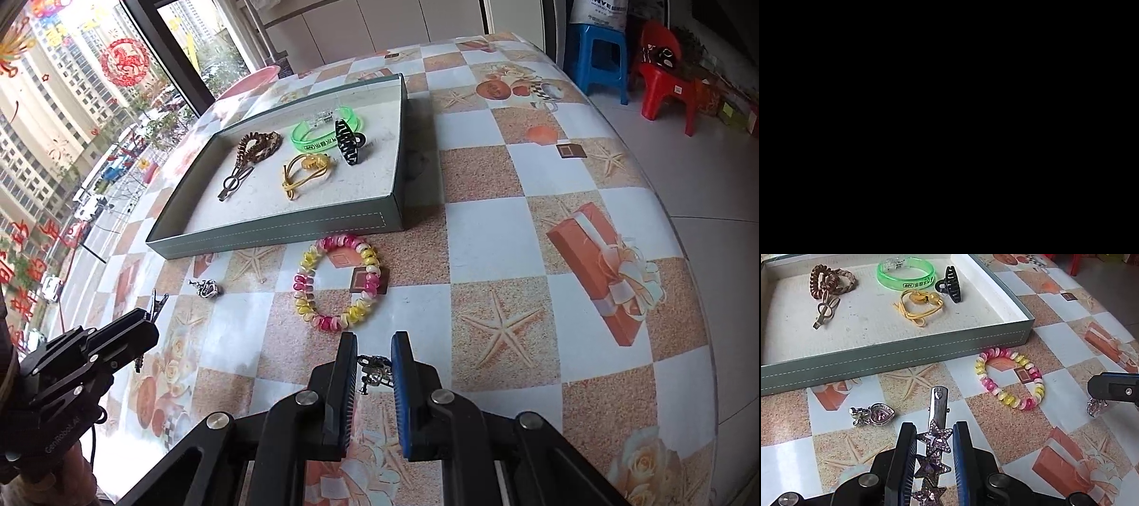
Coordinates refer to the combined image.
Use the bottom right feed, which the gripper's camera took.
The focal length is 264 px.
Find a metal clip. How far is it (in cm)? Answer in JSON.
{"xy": [825, 314], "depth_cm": 26.7}
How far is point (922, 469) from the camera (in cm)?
11.4
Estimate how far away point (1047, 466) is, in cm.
18.4
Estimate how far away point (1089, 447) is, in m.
0.198
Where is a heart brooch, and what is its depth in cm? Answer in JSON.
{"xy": [874, 414], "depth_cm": 19.4}
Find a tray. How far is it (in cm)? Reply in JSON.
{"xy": [881, 356], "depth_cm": 21.2}
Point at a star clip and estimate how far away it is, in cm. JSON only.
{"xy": [934, 458], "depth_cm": 11.7}
